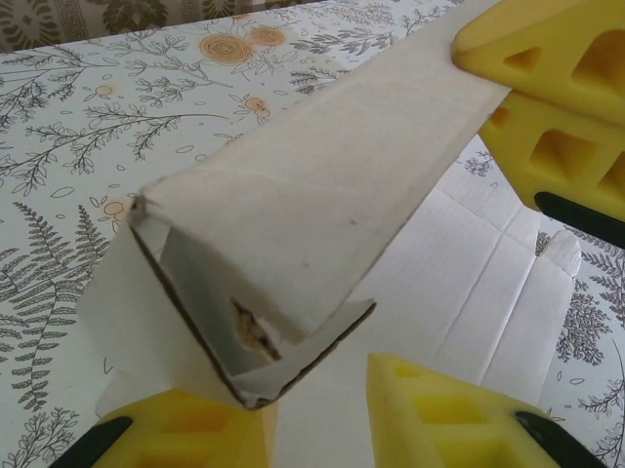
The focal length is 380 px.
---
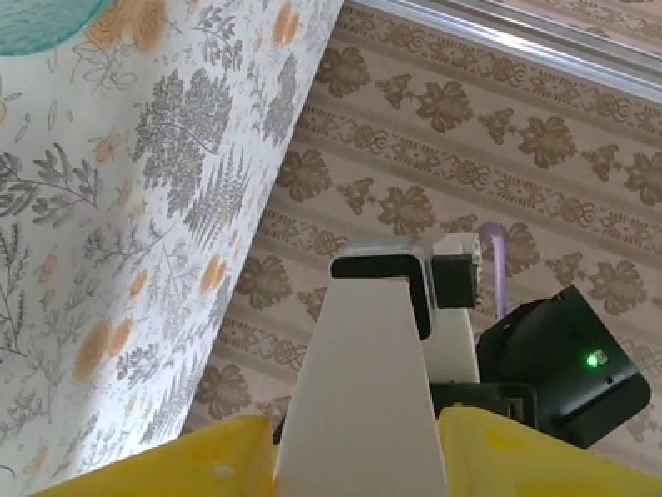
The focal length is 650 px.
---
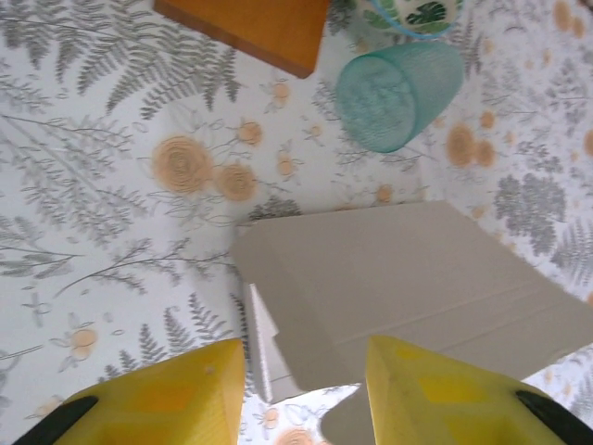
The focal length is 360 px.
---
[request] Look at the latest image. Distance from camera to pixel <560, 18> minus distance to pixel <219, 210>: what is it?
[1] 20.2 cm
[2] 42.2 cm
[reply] 1
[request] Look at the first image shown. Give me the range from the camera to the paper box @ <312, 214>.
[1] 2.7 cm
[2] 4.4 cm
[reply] 2
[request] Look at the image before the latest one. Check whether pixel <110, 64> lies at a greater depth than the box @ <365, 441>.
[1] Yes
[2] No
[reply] 1
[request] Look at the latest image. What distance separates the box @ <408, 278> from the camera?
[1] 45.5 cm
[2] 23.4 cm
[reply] 2
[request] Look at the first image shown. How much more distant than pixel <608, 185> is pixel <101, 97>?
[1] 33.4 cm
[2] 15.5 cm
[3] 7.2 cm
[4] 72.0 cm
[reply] 2
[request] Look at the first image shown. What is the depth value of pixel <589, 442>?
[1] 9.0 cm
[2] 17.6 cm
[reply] 2
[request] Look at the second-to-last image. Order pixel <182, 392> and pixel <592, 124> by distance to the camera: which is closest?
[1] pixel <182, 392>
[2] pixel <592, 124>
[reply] 1
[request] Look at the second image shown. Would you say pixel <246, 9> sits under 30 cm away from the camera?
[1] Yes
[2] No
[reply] 2
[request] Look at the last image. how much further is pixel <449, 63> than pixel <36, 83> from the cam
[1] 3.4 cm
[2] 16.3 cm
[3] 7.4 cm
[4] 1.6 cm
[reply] 3
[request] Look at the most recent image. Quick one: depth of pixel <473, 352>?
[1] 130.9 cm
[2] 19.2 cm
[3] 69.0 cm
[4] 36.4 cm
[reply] 2
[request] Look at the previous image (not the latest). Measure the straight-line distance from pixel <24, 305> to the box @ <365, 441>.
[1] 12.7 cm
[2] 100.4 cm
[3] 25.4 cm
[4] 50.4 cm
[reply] 3
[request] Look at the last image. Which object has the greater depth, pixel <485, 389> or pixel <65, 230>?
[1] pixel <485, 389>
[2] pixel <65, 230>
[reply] 2
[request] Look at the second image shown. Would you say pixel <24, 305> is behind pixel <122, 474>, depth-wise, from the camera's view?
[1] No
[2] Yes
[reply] 2
